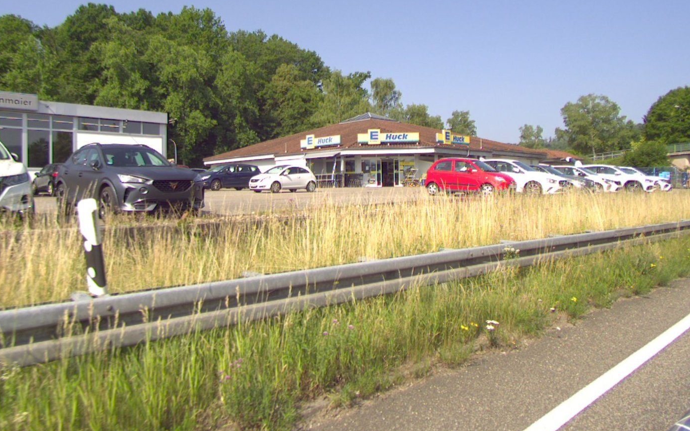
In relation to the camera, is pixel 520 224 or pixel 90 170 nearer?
pixel 520 224

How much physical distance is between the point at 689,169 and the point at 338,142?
4366cm

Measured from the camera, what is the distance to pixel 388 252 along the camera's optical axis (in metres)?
7.05

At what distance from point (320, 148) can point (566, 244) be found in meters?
34.6

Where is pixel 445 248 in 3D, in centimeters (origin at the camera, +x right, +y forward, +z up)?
(113, 587, -36)

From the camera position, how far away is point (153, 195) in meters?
8.36

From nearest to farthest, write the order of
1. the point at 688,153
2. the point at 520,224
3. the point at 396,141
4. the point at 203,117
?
the point at 520,224 < the point at 396,141 < the point at 688,153 < the point at 203,117

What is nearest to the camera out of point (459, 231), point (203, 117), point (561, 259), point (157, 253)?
point (157, 253)

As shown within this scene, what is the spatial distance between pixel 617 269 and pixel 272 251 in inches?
180

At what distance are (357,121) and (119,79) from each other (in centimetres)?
3868

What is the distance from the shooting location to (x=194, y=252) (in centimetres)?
597

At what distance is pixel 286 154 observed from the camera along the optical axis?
44.0 m

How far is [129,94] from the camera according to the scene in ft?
223

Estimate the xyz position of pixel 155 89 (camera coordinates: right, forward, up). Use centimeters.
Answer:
(-2888, 7207, 1842)

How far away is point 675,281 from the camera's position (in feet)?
26.1

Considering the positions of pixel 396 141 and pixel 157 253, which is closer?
pixel 157 253

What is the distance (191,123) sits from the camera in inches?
2818

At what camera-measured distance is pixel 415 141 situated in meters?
39.9

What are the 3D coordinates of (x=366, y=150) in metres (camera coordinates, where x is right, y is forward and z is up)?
(1.59, 38.94, 4.93)

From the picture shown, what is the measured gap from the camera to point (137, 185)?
27.0 ft

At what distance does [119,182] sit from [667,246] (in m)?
9.47

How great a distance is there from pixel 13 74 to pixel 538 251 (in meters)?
75.9

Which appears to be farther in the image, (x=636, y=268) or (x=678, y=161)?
(x=678, y=161)
